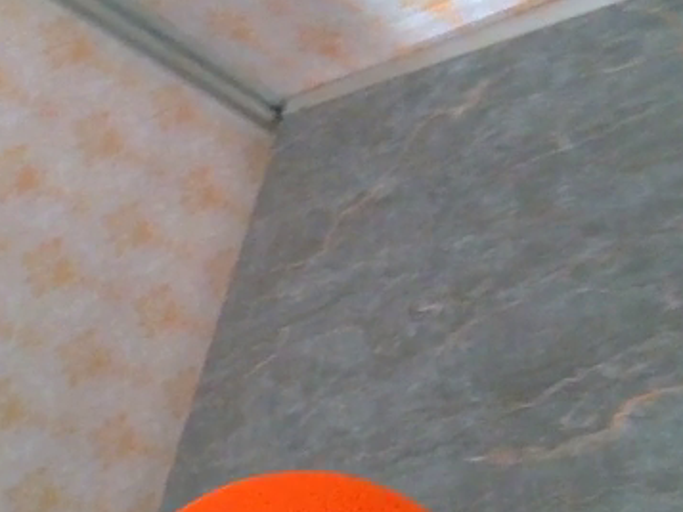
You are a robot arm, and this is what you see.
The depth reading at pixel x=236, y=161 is 863 mm.
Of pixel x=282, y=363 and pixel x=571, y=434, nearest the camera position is pixel x=571, y=434.
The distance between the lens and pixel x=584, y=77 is 514 mm.
